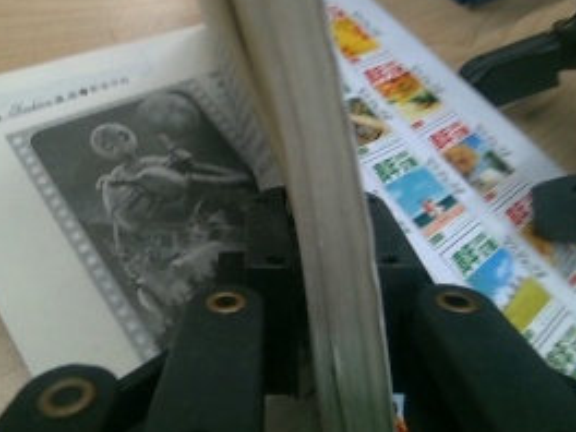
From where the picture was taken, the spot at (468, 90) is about 0.199 m away.
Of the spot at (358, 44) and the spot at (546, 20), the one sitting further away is the spot at (546, 20).
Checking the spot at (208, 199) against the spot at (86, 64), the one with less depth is the spot at (208, 199).
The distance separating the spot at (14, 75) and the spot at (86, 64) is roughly 0.023 m.
